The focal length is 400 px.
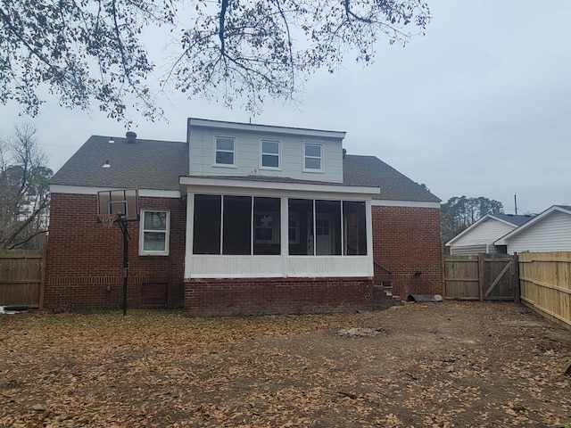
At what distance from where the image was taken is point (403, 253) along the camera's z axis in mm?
15016

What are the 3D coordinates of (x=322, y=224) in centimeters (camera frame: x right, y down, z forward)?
(138, 38, 1505)

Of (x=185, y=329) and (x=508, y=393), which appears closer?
(x=508, y=393)

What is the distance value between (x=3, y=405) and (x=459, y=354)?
22.0 ft

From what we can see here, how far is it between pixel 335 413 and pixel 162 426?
1.83 metres

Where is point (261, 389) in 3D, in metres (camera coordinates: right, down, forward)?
(-0.31, 2.26, 5.20)

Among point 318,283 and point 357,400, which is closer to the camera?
point 357,400

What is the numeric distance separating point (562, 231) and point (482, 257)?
18.1ft

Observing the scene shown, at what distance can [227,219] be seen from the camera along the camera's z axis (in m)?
13.7

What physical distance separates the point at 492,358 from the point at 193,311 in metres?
7.20

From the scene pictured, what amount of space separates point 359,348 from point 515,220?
2019 cm

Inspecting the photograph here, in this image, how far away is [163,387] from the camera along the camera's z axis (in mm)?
5246

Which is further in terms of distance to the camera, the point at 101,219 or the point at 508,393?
the point at 101,219

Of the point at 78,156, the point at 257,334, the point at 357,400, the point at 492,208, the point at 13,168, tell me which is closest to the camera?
the point at 357,400

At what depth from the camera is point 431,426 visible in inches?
162

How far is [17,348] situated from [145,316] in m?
4.05

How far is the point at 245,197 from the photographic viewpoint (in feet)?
39.8

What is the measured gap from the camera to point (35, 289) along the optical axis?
12.1 metres

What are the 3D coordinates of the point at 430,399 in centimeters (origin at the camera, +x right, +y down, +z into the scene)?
(176, 225, 489)

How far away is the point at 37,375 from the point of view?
5.64 meters

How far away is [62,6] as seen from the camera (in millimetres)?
6230

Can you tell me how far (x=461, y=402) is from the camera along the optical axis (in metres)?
4.79

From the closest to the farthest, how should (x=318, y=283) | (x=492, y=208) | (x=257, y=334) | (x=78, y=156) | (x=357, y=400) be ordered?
(x=357, y=400)
(x=257, y=334)
(x=318, y=283)
(x=78, y=156)
(x=492, y=208)
